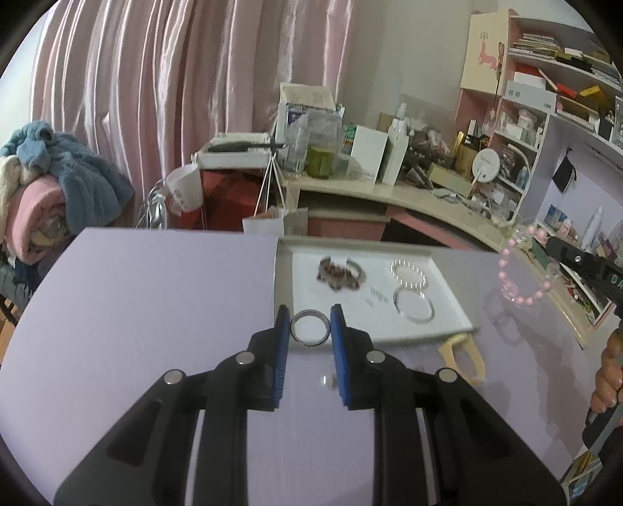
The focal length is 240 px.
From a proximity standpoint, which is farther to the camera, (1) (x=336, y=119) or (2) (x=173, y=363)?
(1) (x=336, y=119)

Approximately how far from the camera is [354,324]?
0.974ft

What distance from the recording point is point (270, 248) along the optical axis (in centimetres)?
40.0

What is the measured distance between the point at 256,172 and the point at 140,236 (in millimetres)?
507

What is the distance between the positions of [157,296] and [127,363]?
0.11 metres

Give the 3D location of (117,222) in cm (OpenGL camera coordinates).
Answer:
(-90.2, 15.0, -83.8)

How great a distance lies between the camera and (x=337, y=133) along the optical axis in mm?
708

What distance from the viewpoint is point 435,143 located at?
0.94 m

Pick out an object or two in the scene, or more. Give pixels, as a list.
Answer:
- tray [459,326]
- stiff light ring [310,328]

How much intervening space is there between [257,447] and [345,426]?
8.8 cm

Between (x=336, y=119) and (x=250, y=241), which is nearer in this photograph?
(x=250, y=241)

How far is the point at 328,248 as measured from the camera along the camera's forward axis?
0.40 metres

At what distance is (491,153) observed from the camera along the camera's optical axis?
77.3 centimetres

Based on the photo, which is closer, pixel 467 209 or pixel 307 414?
pixel 307 414

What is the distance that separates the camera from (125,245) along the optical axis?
0.34 m

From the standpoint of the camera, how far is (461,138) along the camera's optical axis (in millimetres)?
996

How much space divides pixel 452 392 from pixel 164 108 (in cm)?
104.6

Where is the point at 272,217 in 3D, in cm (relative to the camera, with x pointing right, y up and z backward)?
(-10.9, 10.7, -68.0)
